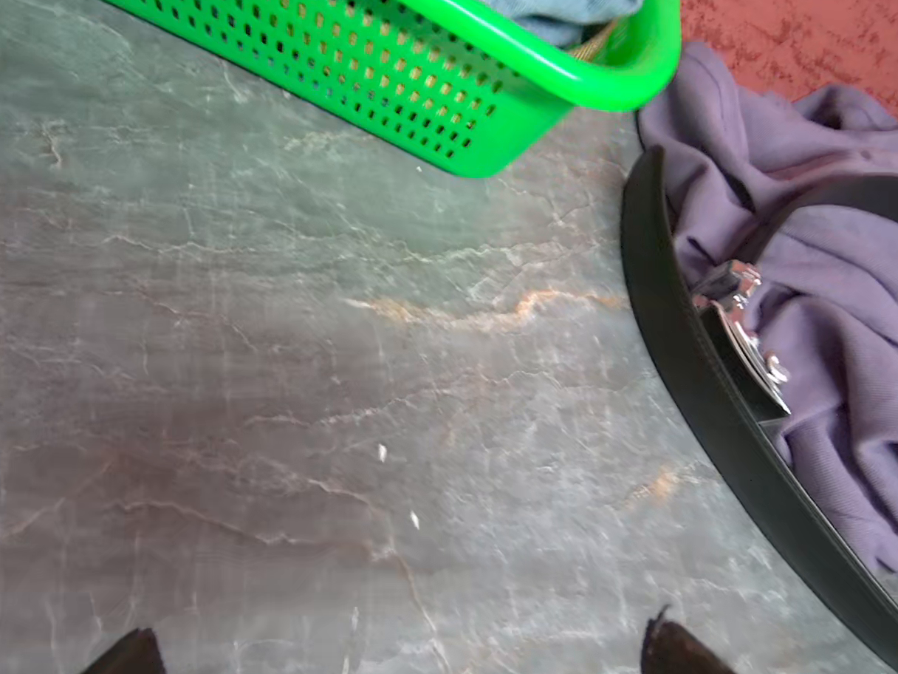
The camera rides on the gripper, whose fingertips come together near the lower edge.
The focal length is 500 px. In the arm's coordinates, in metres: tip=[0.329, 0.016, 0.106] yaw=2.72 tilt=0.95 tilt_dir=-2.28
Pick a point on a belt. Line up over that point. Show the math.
Belt: pixel (692, 383)
Spot straight below the gripper: (308, 632)
Offset right in the image ~ 0.197 m
Offset up in the image ~ 0.110 m
Image right, in the arm's axes = (cos(yaw), sin(yaw)) = (cos(2.72), sin(2.72)) = (-0.912, 0.409)
Image up, in the arm's axes = (-sin(yaw), cos(yaw)) = (-0.409, -0.912)
Move = offset right * image right + offset up * image up = 0.197 * (-0.912, 0.409) + 0.110 * (-0.409, -0.912) = (-0.225, -0.020) m
New position = tip + move = (0.329, 0.016) + (-0.225, -0.020) = (0.104, -0.004) m
Distance to move = sqrt((-0.225)**2 + (-0.020)**2) = 0.226 m
Lined up to begin with (within 0.02 m)? 0.226 >= 0.02, so no
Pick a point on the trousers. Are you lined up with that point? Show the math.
Trousers: pixel (896, 391)
Spot straight below the gripper: (308, 632)
Offset right in the image ~ 0.289 m
Offset up in the image ~ 0.102 m
Image right, in the arm's axes = (cos(yaw), sin(yaw)) = (cos(2.72), sin(2.72)) = (-0.912, 0.409)
Image up, in the arm's axes = (-sin(yaw), cos(yaw)) = (-0.409, -0.912)
Move = offset right * image right + offset up * image up = 0.289 * (-0.912, 0.409) + 0.102 * (-0.409, -0.912) = (-0.305, 0.025) m
New position = tip + move = (0.329, 0.016) + (-0.305, 0.025) = (0.024, 0.041) m
Distance to move = sqrt((-0.305)**2 + 0.025**2) = 0.306 m
Lined up (within 0.02 m)? 0.306 >= 0.02, so no
